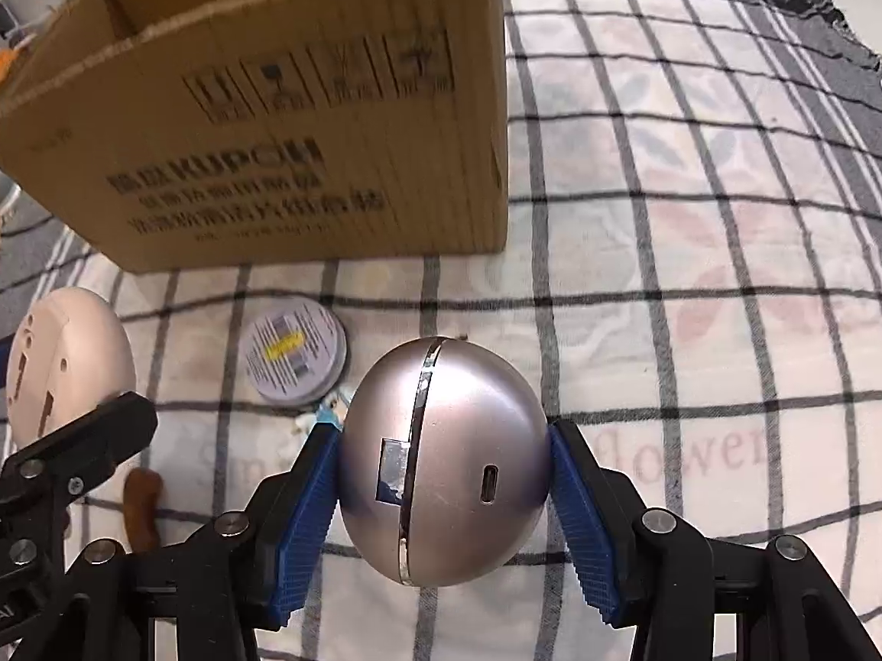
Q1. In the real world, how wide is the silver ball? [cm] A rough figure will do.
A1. 5 cm

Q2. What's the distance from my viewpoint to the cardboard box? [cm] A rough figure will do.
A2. 14 cm

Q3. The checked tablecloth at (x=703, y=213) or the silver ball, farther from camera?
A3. The checked tablecloth

